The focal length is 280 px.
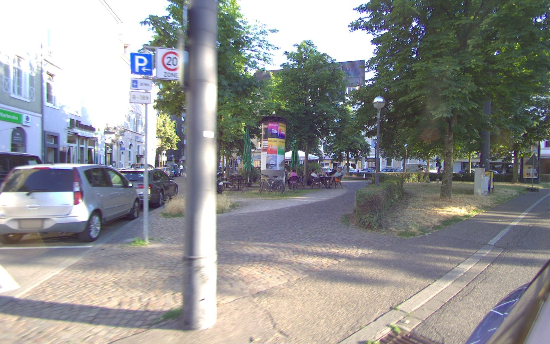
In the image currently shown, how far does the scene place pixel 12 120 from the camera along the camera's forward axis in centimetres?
1636

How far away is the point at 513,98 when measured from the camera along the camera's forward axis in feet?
43.8

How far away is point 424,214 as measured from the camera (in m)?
8.29

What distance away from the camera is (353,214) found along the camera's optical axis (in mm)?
8490

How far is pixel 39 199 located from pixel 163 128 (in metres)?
50.4

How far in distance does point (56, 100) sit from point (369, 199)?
2320cm

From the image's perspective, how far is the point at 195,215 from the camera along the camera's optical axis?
7951 millimetres

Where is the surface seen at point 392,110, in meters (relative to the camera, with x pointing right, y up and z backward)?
(6.08, 2.82, -14.25)

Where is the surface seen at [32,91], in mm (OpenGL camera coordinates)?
(-15181, 4721, -18088)

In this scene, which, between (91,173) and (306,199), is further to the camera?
(306,199)

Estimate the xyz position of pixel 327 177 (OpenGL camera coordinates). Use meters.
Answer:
(4.04, -0.62, -20.41)

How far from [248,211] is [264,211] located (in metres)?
0.50

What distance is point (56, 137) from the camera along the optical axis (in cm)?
2046

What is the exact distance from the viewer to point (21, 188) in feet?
17.3

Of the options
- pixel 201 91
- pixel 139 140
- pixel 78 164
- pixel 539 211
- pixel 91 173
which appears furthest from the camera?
pixel 139 140

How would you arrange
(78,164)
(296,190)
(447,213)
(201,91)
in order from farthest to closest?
(296,190) → (447,213) → (78,164) → (201,91)

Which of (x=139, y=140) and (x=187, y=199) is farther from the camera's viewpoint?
(x=139, y=140)

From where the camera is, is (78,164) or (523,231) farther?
(523,231)

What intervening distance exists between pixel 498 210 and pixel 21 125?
24344 millimetres

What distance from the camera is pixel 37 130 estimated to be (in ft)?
60.9

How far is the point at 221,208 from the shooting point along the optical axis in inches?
343

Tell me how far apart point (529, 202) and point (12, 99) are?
88.1 ft

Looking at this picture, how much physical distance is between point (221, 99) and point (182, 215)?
5.77 m
